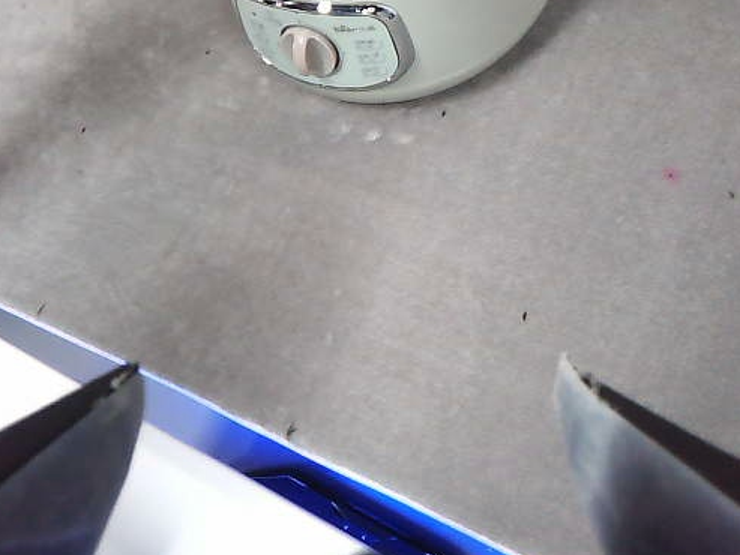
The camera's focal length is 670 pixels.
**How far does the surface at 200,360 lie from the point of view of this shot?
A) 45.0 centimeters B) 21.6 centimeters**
A

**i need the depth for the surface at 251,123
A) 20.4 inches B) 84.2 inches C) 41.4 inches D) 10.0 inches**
A

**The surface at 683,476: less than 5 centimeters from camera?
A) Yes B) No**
B

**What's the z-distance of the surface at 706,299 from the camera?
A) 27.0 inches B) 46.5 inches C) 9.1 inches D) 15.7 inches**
D

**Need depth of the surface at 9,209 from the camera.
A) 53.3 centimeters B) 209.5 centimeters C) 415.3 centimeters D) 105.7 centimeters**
A

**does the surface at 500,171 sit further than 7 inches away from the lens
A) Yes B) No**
A

